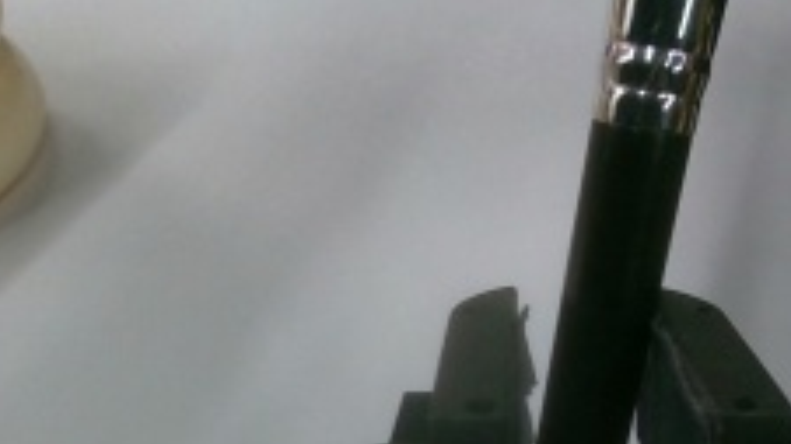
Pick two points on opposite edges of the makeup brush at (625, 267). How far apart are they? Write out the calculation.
Actual span ≈ 1.2 cm
Edges: (568, 256), (664, 276)
Span in the image = √((664 − 568)² + (276 − 256)²) = 98 px
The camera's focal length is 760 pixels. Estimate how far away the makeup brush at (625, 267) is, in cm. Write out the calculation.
Distance from the camera = focal length × actual span ÷ span in the image = 760 × 1.2 ÷ 98 = 9.3 cm
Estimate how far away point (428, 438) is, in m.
0.079
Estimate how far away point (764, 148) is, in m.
0.280
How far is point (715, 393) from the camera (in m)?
0.080
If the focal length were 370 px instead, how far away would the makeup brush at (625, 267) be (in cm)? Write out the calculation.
Distance from the camera = focal length × actual span ÷ span in the image = 370 × 1.2 ÷ 98 = 4.5 cm
